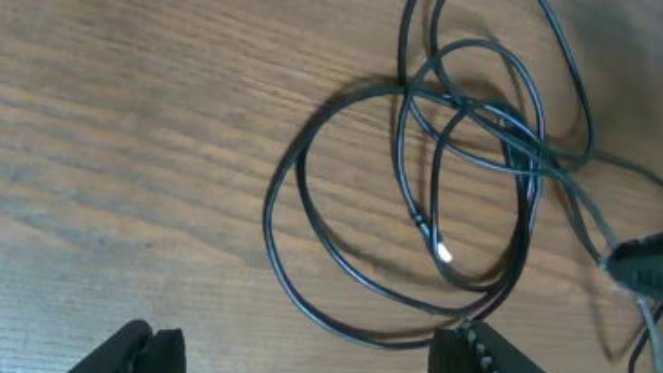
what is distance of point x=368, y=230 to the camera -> About 35.5 centimeters.
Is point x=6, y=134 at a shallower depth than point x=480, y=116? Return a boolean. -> true
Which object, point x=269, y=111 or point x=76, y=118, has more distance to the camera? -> Looks like point x=269, y=111.
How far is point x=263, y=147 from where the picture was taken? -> The camera is 32.3 centimeters from point x=263, y=147.
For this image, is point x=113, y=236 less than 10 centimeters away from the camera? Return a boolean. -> false
